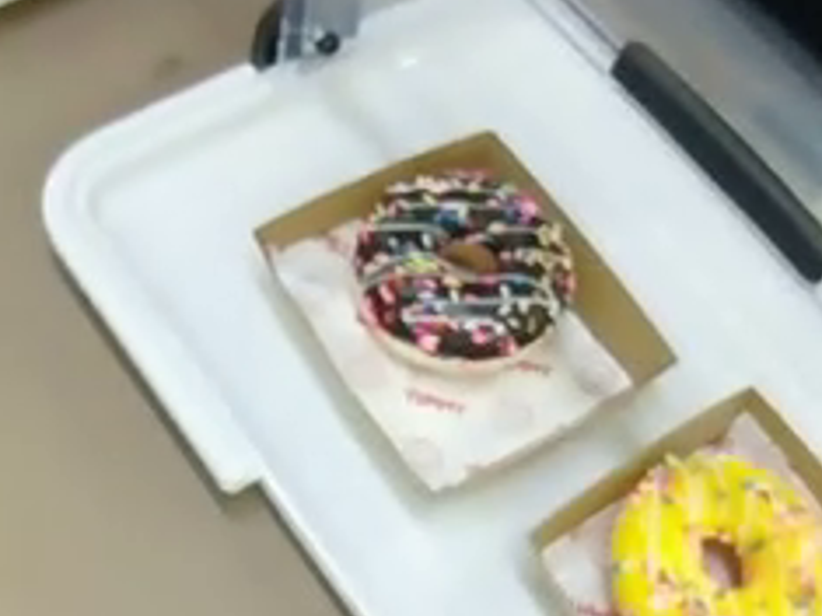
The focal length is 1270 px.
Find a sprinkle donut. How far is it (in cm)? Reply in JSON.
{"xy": [466, 271], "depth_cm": 52.7}
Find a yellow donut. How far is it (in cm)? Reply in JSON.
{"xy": [722, 579], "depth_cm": 48.1}
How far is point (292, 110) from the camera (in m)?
0.591
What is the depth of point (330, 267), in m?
0.553
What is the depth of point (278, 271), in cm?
54.4
